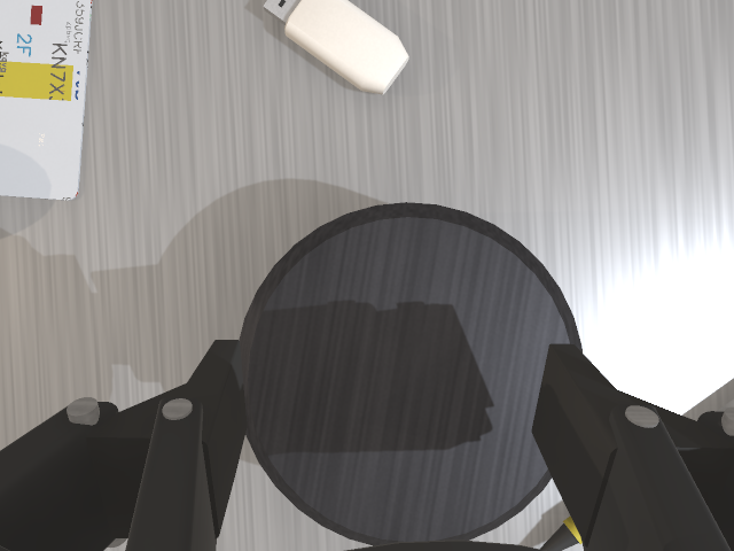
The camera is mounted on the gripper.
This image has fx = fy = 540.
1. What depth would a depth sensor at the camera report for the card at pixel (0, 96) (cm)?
Approx. 15.9 centimetres.
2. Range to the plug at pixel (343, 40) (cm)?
Approx. 15.4 centimetres.
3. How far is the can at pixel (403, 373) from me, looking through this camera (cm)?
Approx. 12.8 centimetres.
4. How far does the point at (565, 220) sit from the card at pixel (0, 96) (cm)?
Approx. 17.6 centimetres.
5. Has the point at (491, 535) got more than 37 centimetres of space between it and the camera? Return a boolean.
False
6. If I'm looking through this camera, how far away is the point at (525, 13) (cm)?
Approx. 16.4 centimetres.
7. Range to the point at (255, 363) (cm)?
Approx. 12.7 centimetres.
